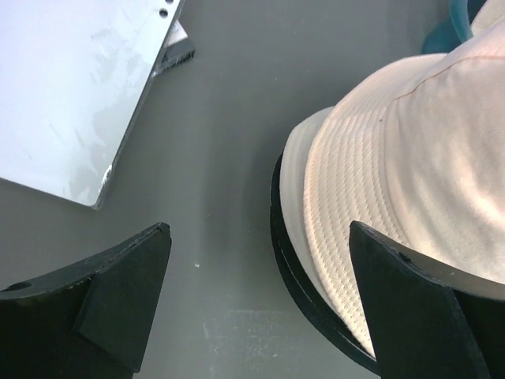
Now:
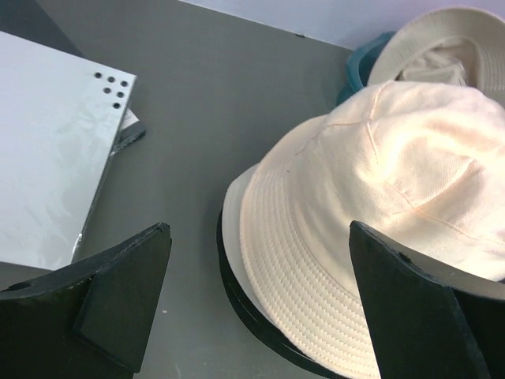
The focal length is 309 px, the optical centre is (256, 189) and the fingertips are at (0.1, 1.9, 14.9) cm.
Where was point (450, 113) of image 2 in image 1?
out of view
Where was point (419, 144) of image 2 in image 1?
out of view
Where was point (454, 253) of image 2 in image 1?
out of view
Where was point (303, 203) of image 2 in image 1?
[404, 165]
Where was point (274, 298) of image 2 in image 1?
[338, 273]
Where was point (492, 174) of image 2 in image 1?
out of view
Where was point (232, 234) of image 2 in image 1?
[292, 191]
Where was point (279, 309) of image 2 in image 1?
[340, 284]
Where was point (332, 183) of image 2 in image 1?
[466, 143]
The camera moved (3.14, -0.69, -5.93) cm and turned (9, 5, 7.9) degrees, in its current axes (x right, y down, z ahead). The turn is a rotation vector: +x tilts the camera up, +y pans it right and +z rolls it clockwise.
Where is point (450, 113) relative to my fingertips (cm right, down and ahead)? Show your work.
Match in image 1: out of view, so can't triangulate
Depth: about 19.5 cm
Right of the camera: about 12.4 cm
Down from the camera: about -4.9 cm
Offset = (right, down, depth) - fingertips = (12.4, -4.9, 19.5) - (0.1, 1.9, 14.9) = (12.3, -6.8, 4.6) cm
Between the fingers? no
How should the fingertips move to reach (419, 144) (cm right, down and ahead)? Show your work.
Match in image 1: out of view, so can't triangulate
Depth: about 19.5 cm
Right of the camera = (x - centre x) * depth / focal length = (419 - 256) * 19.5 / 309 = 10.3 cm
Down from the camera = (y - centre y) * depth / focal length = (144 - 189) * 19.5 / 309 = -2.8 cm
Offset = (right, down, depth) - fingertips = (10.3, -2.8, 19.5) - (0.1, 1.9, 14.9) = (10.2, -4.7, 4.6) cm
Between the fingers? no
